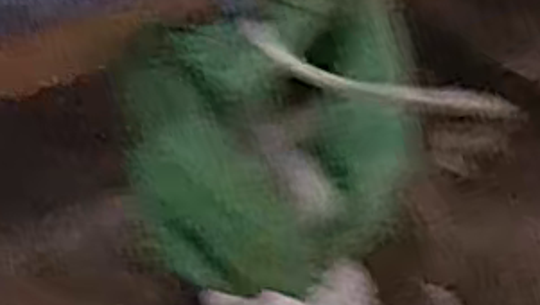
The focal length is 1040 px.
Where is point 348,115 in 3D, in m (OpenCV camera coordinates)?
(0.063, -0.029, 0.827)

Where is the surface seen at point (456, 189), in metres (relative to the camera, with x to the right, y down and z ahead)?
(0.293, 0.058, 1.639)

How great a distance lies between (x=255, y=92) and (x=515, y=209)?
3.127 feet

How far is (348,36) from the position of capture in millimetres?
776

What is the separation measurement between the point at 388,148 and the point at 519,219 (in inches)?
33.84

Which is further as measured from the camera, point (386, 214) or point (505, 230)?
point (505, 230)

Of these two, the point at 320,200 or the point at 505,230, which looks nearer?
the point at 320,200

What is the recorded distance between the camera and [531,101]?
153.0cm

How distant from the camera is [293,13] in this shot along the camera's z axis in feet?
2.432

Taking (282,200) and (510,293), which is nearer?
(282,200)

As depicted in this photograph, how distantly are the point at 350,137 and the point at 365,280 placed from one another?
44.0 centimetres

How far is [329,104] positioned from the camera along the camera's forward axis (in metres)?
0.823

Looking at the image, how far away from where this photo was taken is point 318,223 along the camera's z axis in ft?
2.898

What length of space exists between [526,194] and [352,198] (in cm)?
82.0

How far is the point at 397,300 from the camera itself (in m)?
1.267

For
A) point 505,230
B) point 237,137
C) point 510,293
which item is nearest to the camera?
point 237,137

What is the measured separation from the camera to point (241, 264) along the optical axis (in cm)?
90.4

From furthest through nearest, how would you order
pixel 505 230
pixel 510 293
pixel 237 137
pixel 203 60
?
pixel 505 230
pixel 510 293
pixel 237 137
pixel 203 60

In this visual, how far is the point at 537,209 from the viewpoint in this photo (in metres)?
1.635

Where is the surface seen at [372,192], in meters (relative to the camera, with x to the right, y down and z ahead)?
(0.085, 0.034, 0.870)

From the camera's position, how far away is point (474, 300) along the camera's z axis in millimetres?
1495

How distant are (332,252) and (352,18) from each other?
0.225m

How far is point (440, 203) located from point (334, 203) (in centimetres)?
82.1
